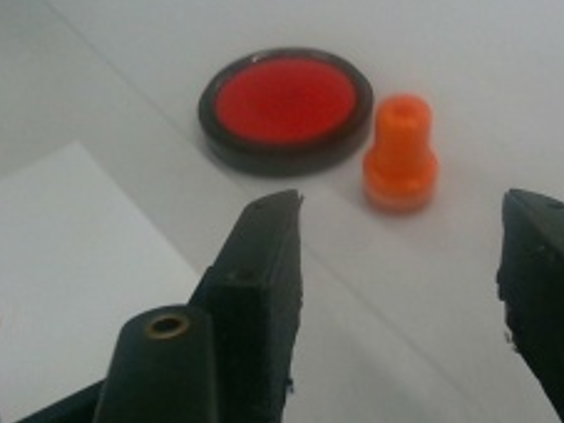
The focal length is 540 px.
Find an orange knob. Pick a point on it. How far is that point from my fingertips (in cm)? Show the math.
Where the fingertips would meet: at (397, 234), depth ≈ 11.2 cm
Orange knob: at (401, 165), depth ≈ 18.2 cm
Forward = object depth - fingertip depth = 18.2 - 11.2 = 7.0 cm
Right of the fingertips ≈ 0.7 cm
Down from the fingertips ≈ -1.9 cm
Total distance = √(forward² + right² + down²) = √(7.0² + 0.7² + (-1.9)²) = 7.3 cm
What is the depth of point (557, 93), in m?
0.233
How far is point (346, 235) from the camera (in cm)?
18.4
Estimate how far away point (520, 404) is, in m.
0.143
